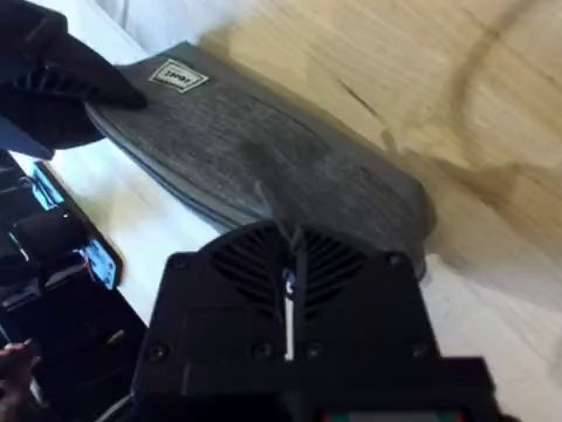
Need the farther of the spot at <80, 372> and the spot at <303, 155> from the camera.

The more distant is the spot at <80, 372>.

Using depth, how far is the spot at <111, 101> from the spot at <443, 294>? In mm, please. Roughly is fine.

About 230 mm, straight-line.

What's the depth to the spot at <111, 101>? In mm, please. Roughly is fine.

256 mm.

